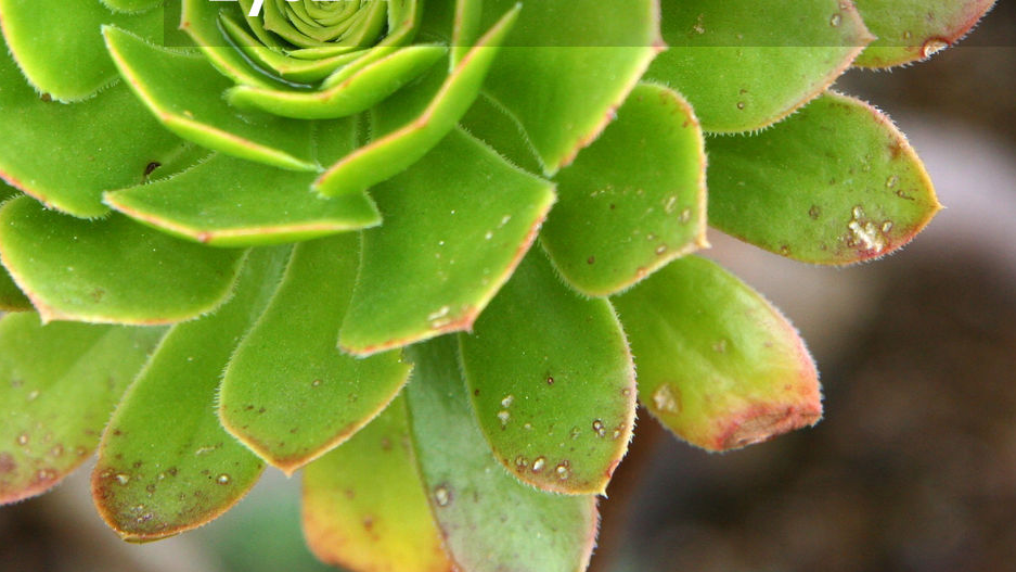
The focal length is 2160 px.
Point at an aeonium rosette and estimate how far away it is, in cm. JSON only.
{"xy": [410, 25], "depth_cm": 25.1}
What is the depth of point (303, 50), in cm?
25.9
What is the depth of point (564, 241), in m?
0.24
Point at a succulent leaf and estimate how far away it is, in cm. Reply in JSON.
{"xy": [190, 431], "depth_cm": 24.9}
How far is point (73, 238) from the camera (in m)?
0.24
